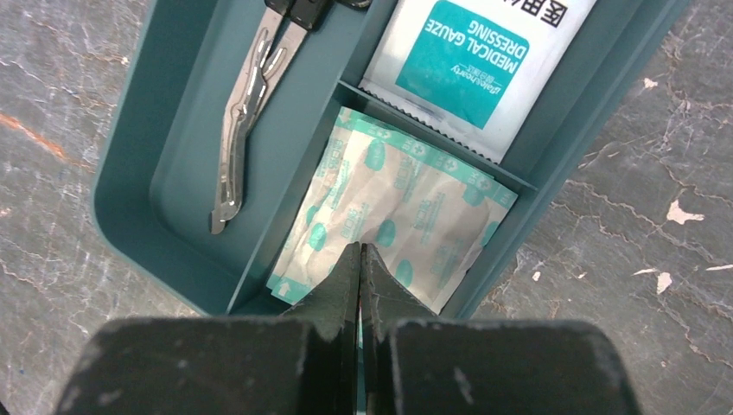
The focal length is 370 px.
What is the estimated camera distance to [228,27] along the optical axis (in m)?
0.160

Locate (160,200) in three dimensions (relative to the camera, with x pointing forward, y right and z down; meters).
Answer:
(0.182, -0.100, -0.004)

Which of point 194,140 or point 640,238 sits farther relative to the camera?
point 194,140

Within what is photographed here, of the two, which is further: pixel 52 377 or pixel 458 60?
pixel 52 377

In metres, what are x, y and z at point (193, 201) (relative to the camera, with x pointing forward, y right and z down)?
(0.178, -0.082, -0.004)

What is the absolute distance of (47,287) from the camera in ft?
0.695

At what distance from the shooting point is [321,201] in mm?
151

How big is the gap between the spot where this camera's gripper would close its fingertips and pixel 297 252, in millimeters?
29

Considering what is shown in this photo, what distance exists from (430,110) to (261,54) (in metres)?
0.076

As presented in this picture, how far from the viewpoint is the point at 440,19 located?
0.127 m

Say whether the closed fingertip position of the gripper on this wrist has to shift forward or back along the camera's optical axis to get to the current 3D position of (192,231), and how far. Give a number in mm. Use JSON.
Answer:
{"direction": "forward", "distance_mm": 30}

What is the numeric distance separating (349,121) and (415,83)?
2.7 cm

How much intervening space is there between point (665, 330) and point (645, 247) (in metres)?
0.032

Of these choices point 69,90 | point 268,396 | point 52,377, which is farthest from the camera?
point 52,377

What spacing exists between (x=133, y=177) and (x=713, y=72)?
0.741 ft

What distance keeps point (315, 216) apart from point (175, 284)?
0.213 ft

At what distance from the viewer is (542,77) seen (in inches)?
4.91

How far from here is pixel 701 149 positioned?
12.4 centimetres

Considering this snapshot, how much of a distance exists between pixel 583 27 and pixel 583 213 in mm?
64

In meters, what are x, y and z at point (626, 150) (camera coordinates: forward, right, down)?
(0.130, 0.092, -0.020)

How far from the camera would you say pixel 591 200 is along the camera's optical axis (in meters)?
0.135

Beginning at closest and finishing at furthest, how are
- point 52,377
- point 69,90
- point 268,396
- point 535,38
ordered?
point 268,396, point 535,38, point 69,90, point 52,377

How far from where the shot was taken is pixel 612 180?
132 mm

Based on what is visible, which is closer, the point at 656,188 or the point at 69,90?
the point at 656,188

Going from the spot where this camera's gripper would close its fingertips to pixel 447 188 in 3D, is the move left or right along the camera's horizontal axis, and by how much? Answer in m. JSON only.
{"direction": "right", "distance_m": 0.031}

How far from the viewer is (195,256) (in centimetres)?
17.8

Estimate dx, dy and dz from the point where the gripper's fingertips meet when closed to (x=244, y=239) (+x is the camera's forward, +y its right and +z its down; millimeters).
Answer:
(24, -54, -2)
